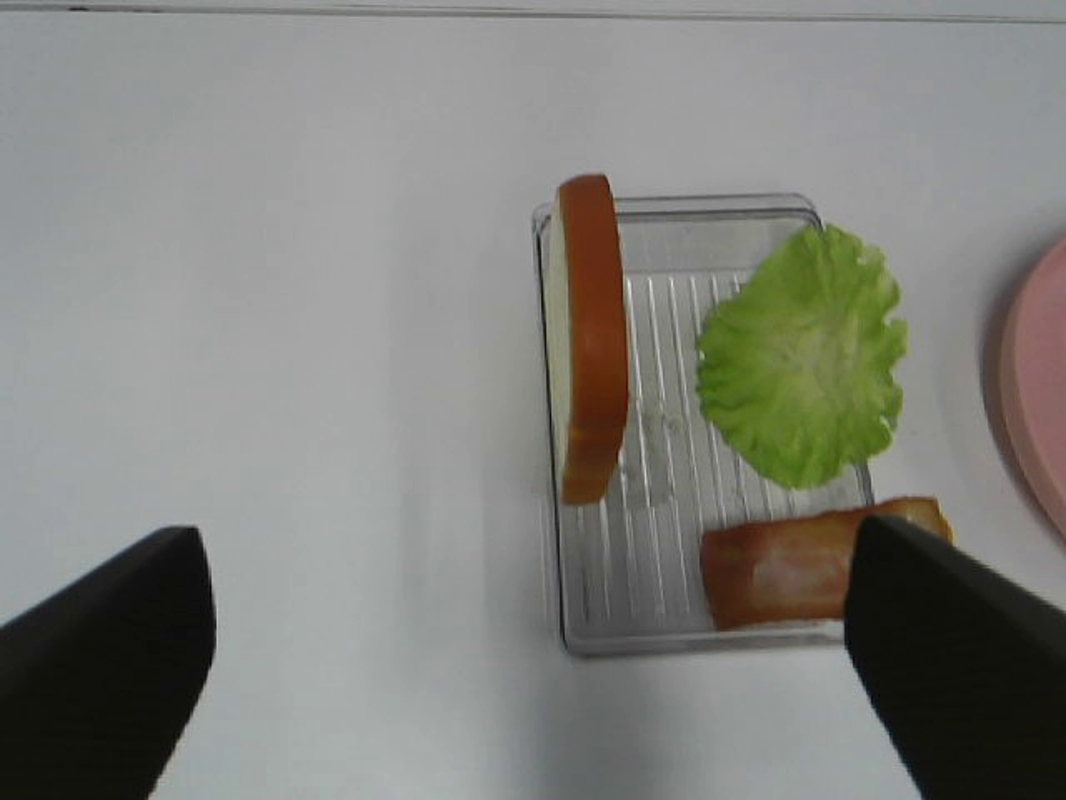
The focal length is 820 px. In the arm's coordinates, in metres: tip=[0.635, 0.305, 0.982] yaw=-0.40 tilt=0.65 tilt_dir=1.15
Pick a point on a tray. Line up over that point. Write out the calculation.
Tray: at (623, 550)
Going straight down, the gripper lands at: (503, 599)
Error right in the picture ≈ 0.054 m
Error up in the picture ≈ 0.022 m
Picture right, in the arm's axes = (cos(yaw), sin(yaw)) = (cos(-0.40), sin(-0.40)) = (0.921, -0.389)
Picture up, in the arm's axes = (-sin(yaw), cos(yaw)) = (0.389, 0.921)
Move = error right · picture right + error up · picture up = 0.054 · (0.921, -0.389) + 0.022 · (0.389, 0.921) = (0.058, -0.001) m
Goal = tip + move = (0.635, 0.305) + (0.058, -0.001) = (0.693, 0.304) m
Length of the move = √(0.058² + (-0.001)²) = 0.058 m
Lined up before the move (within 0.02 m)? 0.058 ≥ 0.02, so no
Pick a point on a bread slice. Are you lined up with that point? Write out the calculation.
Bread slice: at (583, 282)
Going straight down, the gripper lands at: (503, 599)
Error right in the picture ≈ 0.023 m
Error up in the picture ≈ 0.101 m
Picture right, in the arm's axes = (cos(yaw), sin(yaw)) = (cos(-0.40), sin(-0.40)) = (0.921, -0.389)
Picture up, in the arm's axes = (-sin(yaw), cos(yaw)) = (0.389, 0.921)
Move = error right · picture right + error up · picture up = 0.023 · (0.921, -0.389) + 0.101 · (0.389, 0.921) = (0.060, 0.084) m
Goal = tip + move = (0.635, 0.305) + (0.060, 0.084) = (0.695, 0.389) m
Length of the move = √(0.060² + 0.084²) = 0.103 m
Lined up (within 0.02 m)? 0.103 ≥ 0.02, so no
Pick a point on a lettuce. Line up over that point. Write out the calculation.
Lettuce: at (801, 395)
Going straight down, the gripper lands at: (503, 599)
Error right in the picture ≈ 0.133 m
Error up in the picture ≈ 0.091 m
Picture right, in the arm's axes = (cos(yaw), sin(yaw)) = (cos(-0.40), sin(-0.40)) = (0.921, -0.389)
Picture up, in the arm's axes = (-sin(yaw), cos(yaw)) = (0.389, 0.921)
Move = error right · picture right + error up · picture up = 0.133 · (0.921, -0.389) + 0.091 · (0.389, 0.921) = (0.158, 0.032) m
Goal = tip + move = (0.635, 0.305) + (0.158, 0.032) = (0.793, 0.337) m
Length of the move = √(0.158² + 0.032²) = 0.161 m
Lined up before the move (within 0.02 m)? 0.161 ≥ 0.02, so no
